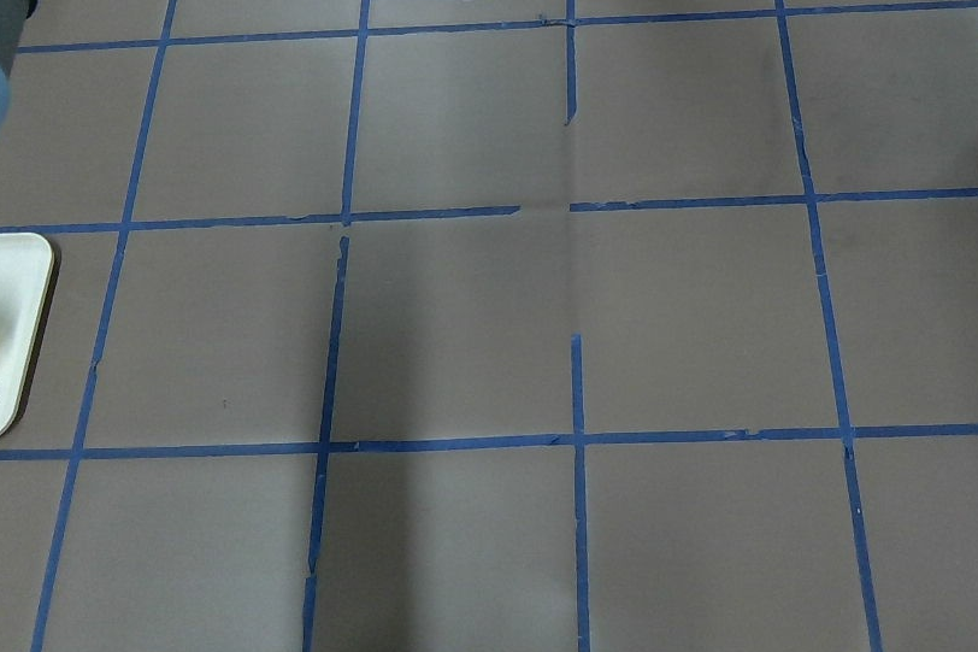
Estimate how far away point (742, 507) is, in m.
0.75
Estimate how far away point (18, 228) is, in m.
0.91
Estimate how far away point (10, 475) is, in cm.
80.0
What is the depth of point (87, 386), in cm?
83.2
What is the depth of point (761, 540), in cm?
74.2
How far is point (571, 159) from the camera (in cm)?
90.5
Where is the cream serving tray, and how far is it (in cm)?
(3, 281), 87.9 cm
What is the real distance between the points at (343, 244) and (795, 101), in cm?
50.9
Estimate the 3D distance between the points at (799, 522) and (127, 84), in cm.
86.7
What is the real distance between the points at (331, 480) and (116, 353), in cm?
26.3
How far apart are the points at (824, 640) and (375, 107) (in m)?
0.69
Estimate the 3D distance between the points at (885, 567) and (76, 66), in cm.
101.5
